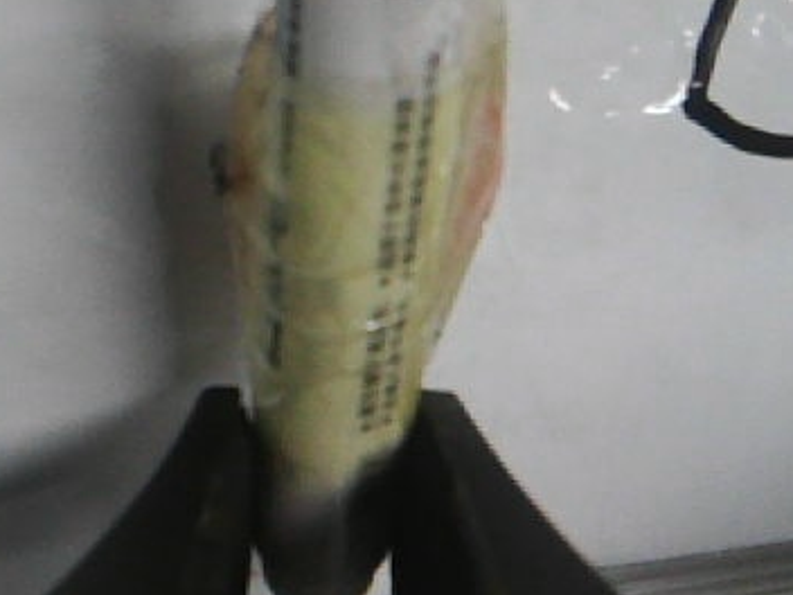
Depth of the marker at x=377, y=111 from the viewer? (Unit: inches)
3.5 in
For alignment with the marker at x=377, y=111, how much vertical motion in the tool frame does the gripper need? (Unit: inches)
up: 1.7 in
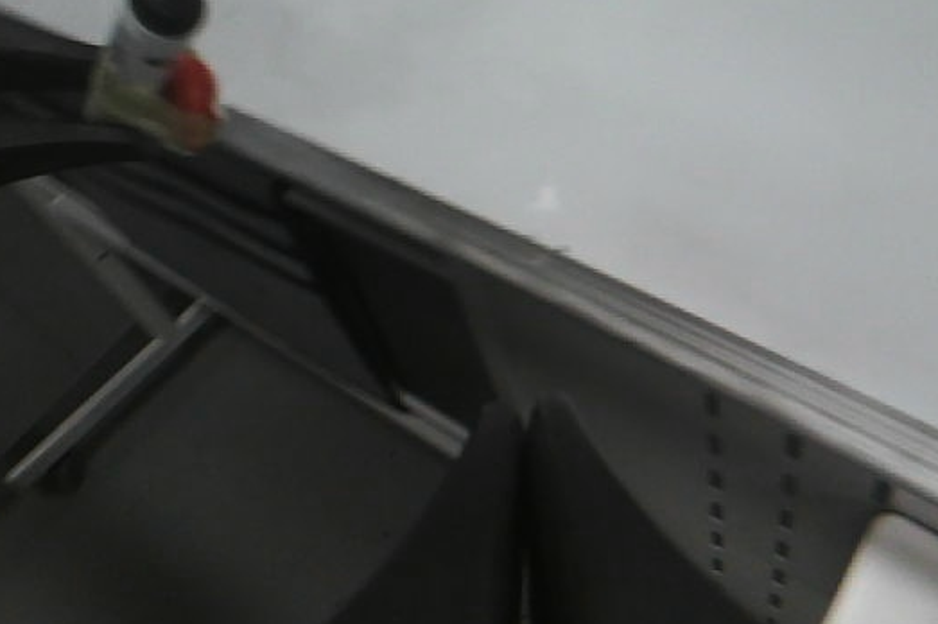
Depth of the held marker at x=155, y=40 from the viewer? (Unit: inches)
7.6 in
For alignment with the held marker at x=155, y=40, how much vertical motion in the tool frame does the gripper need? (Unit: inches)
up: 1.6 in
